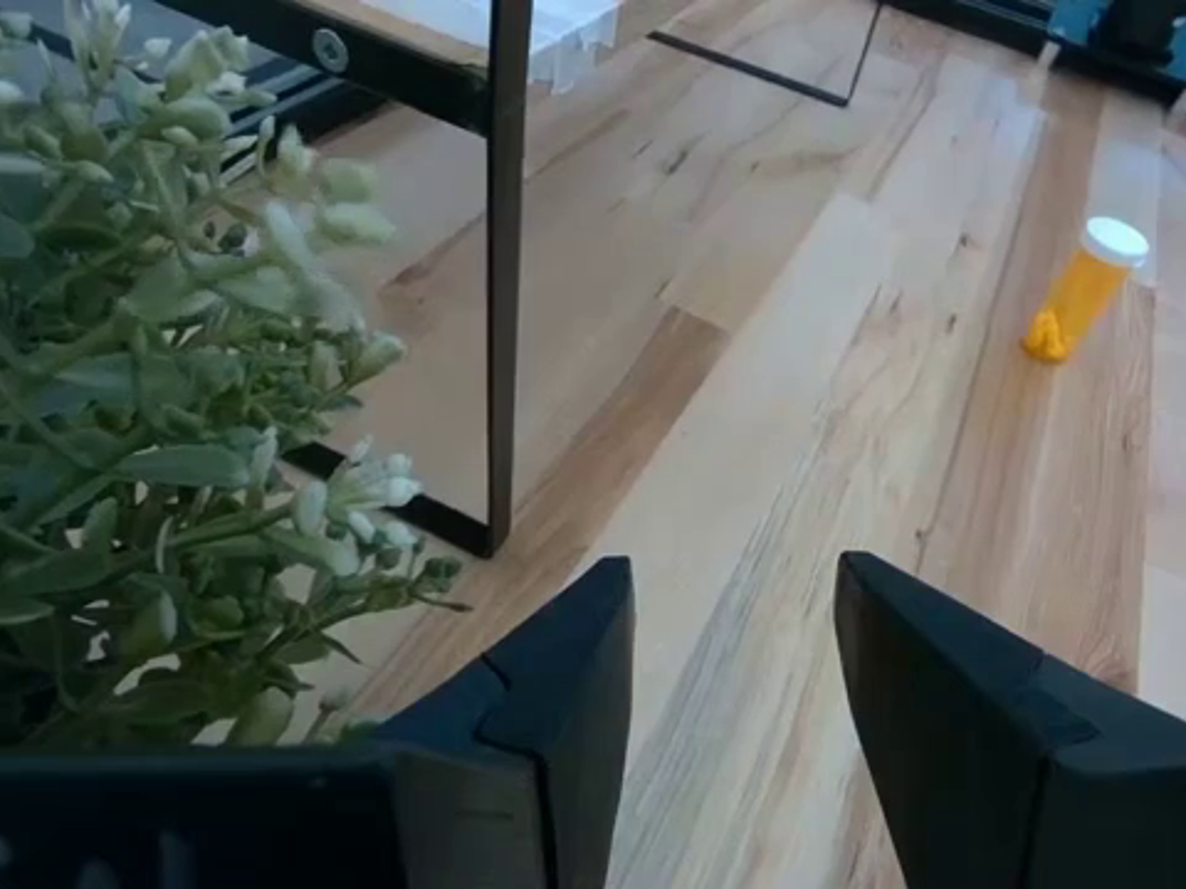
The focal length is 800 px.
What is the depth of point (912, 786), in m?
0.081
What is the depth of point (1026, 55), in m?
0.636
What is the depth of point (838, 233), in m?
0.407
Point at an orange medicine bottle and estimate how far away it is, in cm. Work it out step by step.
Location: (1110, 250)
Edge pixels: (1050, 362), (1125, 223)
Apparent size = sqrt((1125 - 1050)^2 + (362 - 223)^2) = 158 px
True size ≈ 6.6 cm
Distance = focal length * true size / apparent size = 800 * 6.6 / 158 = 33.4 cm
